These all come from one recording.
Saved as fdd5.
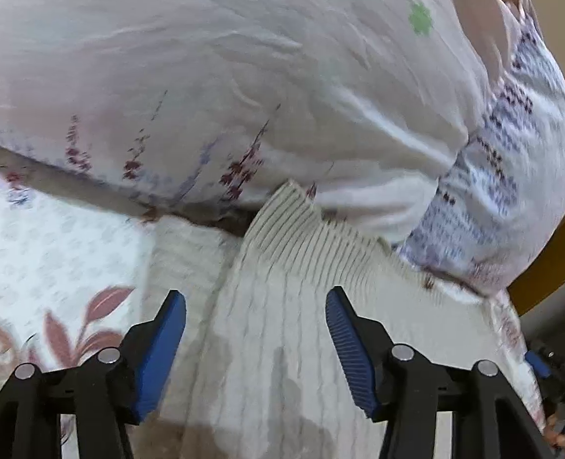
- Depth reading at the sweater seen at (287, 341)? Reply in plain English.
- In camera coordinates, the sweater seen at (287, 341) has a depth of 19.8 cm.
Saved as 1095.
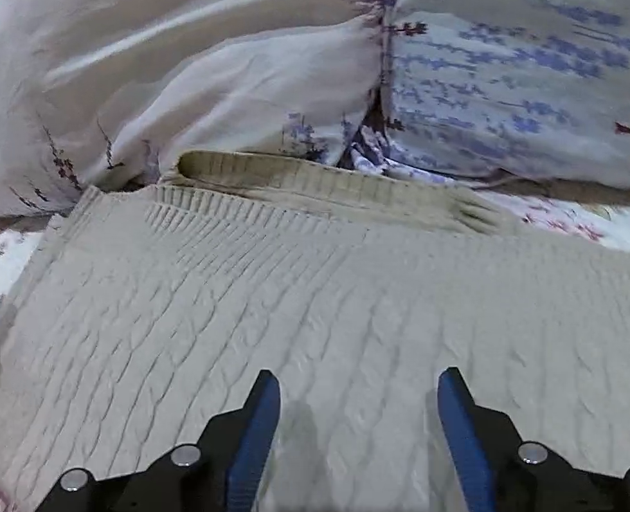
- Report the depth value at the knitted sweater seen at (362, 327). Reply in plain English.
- Relative to the camera, the knitted sweater seen at (362, 327) sits at a depth of 16.2 cm.
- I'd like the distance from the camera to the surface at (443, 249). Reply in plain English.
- In this image, the depth of the surface at (443, 249) is roughly 20.1 cm.
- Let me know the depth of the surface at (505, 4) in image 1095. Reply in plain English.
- The distance between the lens and the surface at (505, 4) in image 1095 is 16.5 cm.
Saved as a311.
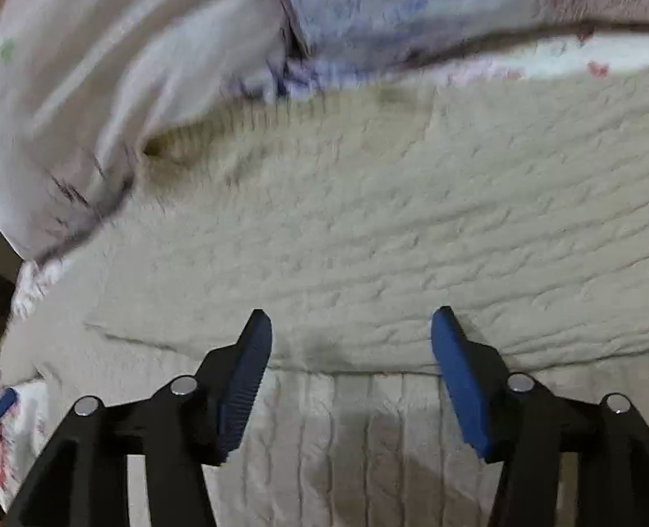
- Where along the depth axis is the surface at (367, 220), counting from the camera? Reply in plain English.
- Looking through the camera, the surface at (367, 220) is about 17.1 cm away.
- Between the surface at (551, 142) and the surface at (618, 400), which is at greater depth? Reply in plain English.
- Of the two, the surface at (551, 142) and the surface at (618, 400), the farther is the surface at (551, 142).
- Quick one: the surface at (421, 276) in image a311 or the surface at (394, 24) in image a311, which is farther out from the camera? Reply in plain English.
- Ranking the surface at (394, 24) in image a311 and the surface at (421, 276) in image a311 by depth, the farther comes out as the surface at (394, 24) in image a311.
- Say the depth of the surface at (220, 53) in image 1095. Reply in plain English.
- The depth of the surface at (220, 53) in image 1095 is 21.7 cm.
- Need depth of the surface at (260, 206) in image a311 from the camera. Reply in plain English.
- From the look of it, the surface at (260, 206) in image a311 is 21.2 cm from the camera.
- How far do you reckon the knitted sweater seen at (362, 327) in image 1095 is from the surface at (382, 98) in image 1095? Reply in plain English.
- Straight-line distance, the knitted sweater seen at (362, 327) in image 1095 to the surface at (382, 98) in image 1095: 16.8 cm.
